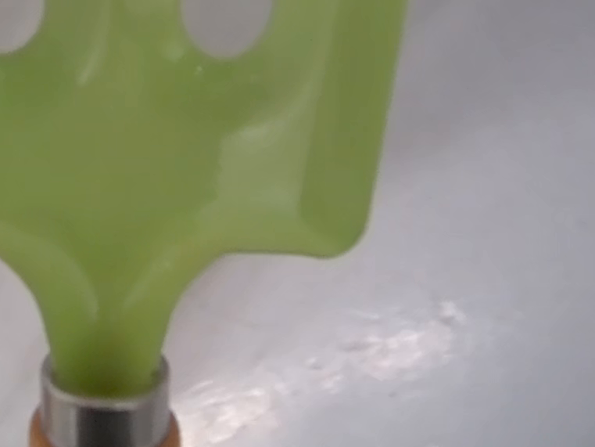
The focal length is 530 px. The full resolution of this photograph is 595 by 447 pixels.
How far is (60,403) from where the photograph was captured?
63mm

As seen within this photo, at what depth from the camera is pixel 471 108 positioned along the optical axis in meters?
0.120

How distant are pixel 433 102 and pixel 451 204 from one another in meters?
0.020

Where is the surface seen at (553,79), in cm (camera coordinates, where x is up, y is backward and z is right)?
(2.5, -12.0, 4.3)

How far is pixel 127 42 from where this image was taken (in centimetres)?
5.7

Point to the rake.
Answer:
[107,81]

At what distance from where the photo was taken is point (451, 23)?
0.115 metres

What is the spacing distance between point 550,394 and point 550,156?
0.049 meters

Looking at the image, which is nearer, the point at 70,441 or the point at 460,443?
the point at 70,441

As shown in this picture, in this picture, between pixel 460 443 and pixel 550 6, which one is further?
pixel 460 443

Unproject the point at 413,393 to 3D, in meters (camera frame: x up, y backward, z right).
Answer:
(-0.036, -0.137, 0.024)

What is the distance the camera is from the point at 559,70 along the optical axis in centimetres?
12.0

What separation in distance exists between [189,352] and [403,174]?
0.198 feet

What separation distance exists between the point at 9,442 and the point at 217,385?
0.063m

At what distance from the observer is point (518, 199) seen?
126 millimetres

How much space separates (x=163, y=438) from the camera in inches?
2.76

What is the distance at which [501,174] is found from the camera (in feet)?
0.408

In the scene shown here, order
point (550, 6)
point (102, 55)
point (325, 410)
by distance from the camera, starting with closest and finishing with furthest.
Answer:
1. point (102, 55)
2. point (550, 6)
3. point (325, 410)
